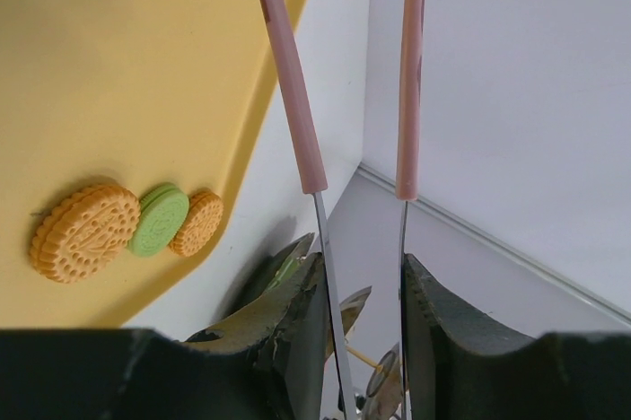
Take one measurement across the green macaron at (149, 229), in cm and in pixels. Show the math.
Actual span ≈ 4.3 cm
Endpoints: (134, 252), (177, 187)
Span in the image = √((177 − 134)² + (252 − 187)²) = 78 px
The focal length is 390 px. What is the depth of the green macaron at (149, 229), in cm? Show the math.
Distance from the camera = focal length × actual span / span in the image = 390 × 4.3 / 78 = 21.5 cm
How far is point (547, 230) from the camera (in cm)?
75.3
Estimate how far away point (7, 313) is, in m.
0.162
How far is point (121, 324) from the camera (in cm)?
24.0
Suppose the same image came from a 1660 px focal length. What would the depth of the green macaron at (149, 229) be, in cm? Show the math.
Distance from the camera = focal length × actual span / span in the image = 1660 × 4.3 / 78 = 91.5 cm
